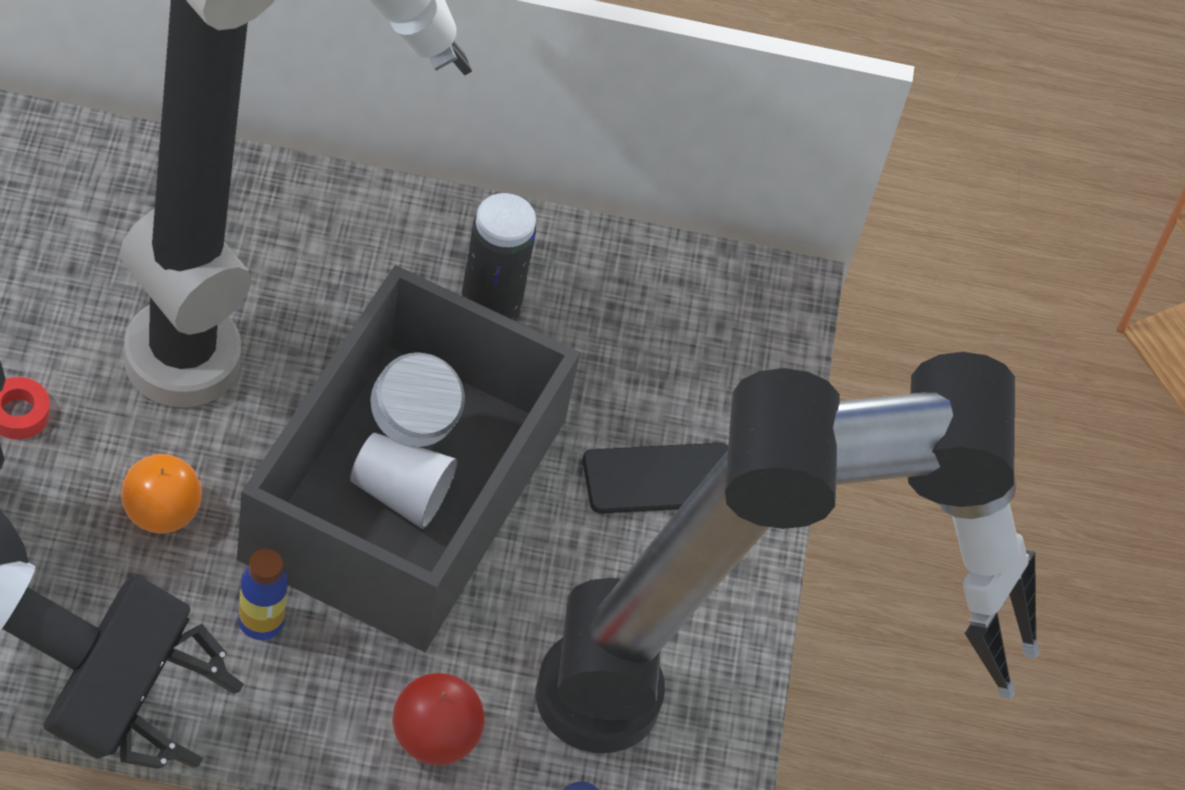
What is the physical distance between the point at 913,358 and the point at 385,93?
3.821ft

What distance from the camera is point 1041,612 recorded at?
3814mm

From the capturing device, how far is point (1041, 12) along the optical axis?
439.8cm

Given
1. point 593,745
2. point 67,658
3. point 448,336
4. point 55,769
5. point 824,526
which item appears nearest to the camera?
point 67,658

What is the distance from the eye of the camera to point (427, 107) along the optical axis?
3.080 meters

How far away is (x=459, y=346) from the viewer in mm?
2941

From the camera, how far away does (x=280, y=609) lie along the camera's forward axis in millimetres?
2762

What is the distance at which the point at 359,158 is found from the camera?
10.377 feet

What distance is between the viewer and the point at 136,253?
2807mm

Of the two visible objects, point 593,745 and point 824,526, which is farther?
point 824,526

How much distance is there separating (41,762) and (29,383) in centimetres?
76.4

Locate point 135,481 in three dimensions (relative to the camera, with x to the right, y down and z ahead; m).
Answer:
(-0.423, 0.080, 2.801)

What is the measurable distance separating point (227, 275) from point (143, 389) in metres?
0.190

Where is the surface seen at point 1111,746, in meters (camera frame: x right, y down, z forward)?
(0.638, 0.433, 3.717)

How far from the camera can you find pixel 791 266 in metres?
3.124

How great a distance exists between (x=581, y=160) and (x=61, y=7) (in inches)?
21.58

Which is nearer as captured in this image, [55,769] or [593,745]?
[593,745]
